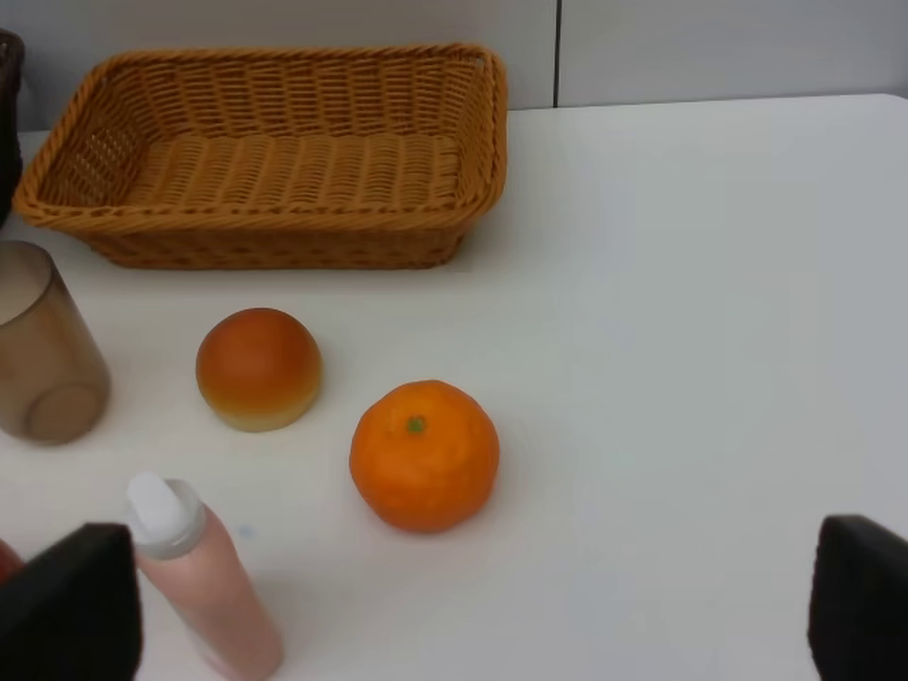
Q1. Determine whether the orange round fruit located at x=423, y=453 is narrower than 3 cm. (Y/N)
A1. N

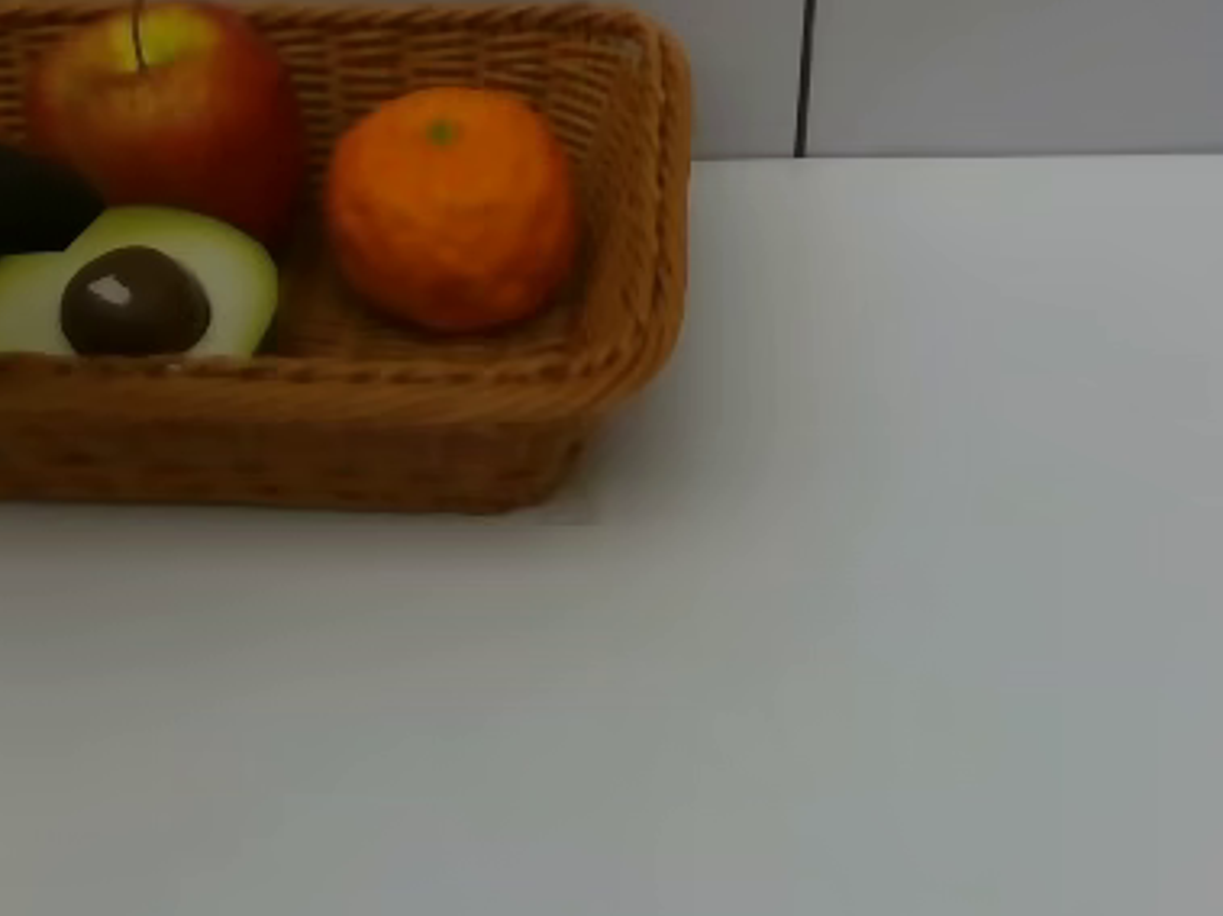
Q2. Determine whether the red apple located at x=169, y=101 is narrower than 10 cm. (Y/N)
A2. Y

